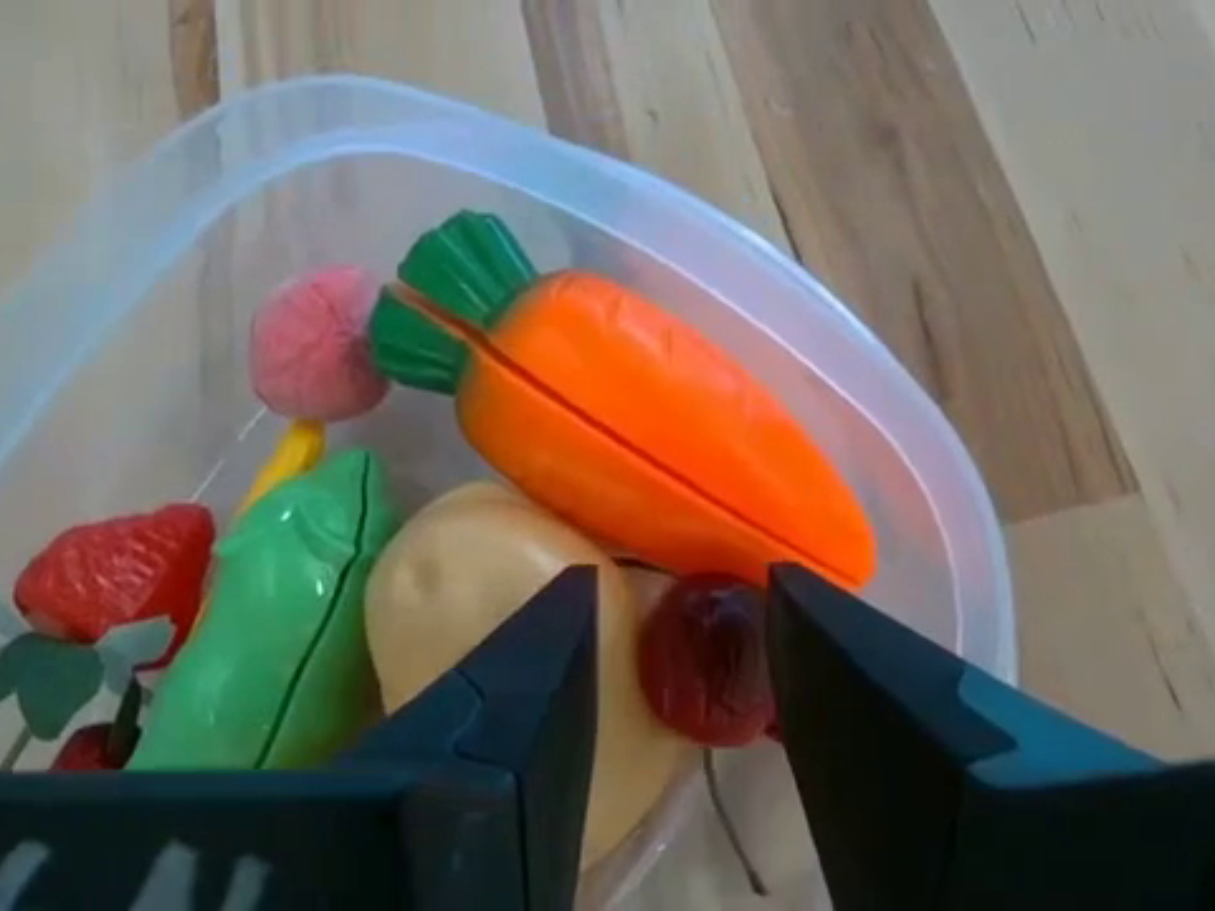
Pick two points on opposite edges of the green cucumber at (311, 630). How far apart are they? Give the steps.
Real size ≈ 2.6 cm
Edges: (208, 587), (369, 655)
Size in pixels = √((369 - 208)² + (655 - 587)²) = 175 px
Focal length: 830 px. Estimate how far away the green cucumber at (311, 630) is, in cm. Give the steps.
Depth = focal length × real size / size in pixels = 830 × 2.6 / 175 = 12.3 cm
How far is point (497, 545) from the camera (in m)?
0.115
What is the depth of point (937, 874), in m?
0.062
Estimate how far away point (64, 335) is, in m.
0.214
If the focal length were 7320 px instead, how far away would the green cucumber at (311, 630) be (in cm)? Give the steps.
Depth = focal length × real size / size in pixels = 7320 × 2.6 / 175 = 108.8 cm
